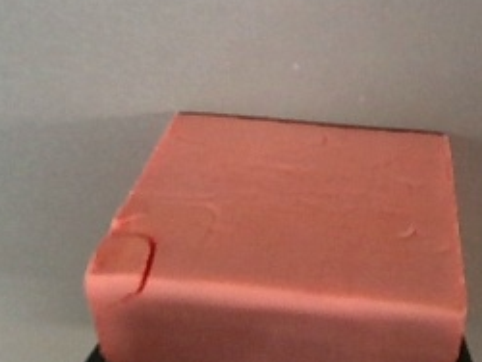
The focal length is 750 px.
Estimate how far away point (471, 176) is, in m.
0.17
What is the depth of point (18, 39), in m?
0.17
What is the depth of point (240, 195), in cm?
14.3
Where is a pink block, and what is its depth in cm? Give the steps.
Location: (274, 280)
Edge pixels: (94, 313), (459, 344)
Size in pixels = √((459 − 94)² + (344 − 313)²) = 366 px
Physical size ≈ 6.1 cm
Depth = focal length × physical size / size in pixels = 750 × 6.1 / 366 = 12.5 cm
